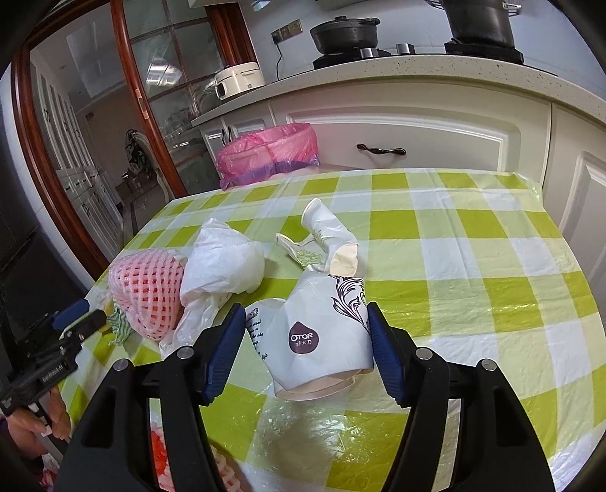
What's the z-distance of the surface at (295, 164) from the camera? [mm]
Estimated at 457 millimetres.
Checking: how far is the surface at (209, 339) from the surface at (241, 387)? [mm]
That's roughly 98 millimetres.
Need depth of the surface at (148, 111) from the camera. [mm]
I'd say 971 millimetres.
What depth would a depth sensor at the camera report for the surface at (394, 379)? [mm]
Roughly 70 millimetres.
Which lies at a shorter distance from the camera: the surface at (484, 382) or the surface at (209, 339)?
Closer: the surface at (484, 382)
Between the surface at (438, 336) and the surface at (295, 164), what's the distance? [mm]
About 412 millimetres, straight-line.
